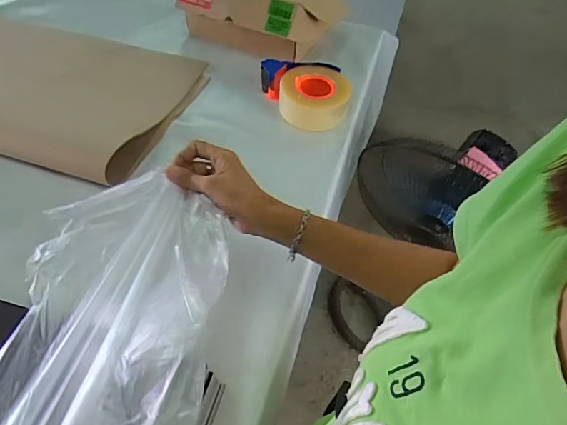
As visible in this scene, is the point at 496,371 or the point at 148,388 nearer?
the point at 496,371

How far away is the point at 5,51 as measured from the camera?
950 mm

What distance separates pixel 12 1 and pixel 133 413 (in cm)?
115.8

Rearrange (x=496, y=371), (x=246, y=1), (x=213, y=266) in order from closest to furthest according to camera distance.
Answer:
(x=496, y=371) → (x=213, y=266) → (x=246, y=1)

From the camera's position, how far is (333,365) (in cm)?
144.4

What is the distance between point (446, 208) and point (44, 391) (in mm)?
770

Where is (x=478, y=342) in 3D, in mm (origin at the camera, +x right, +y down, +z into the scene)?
(104, 70, 228)

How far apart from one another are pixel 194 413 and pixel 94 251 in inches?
6.48

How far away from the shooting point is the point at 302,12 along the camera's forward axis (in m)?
0.865

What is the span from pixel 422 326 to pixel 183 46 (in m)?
0.956

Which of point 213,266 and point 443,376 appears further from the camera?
point 213,266

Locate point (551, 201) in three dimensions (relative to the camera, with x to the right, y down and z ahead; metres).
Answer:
(0.140, -0.006, 0.223)

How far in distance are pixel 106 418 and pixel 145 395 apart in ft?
0.098

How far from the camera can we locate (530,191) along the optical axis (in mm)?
243

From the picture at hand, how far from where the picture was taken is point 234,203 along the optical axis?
17.83 inches

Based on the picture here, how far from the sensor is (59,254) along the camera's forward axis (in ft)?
1.202

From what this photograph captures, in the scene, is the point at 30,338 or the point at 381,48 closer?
the point at 30,338

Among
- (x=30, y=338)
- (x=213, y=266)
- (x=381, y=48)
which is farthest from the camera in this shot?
(x=381, y=48)

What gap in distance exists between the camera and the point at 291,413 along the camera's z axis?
4.368 feet

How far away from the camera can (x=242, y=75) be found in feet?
3.078

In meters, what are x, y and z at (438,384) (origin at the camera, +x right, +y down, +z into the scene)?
(0.086, 0.096, 0.237)

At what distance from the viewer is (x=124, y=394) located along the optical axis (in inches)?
13.06

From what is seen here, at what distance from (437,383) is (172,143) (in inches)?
25.72
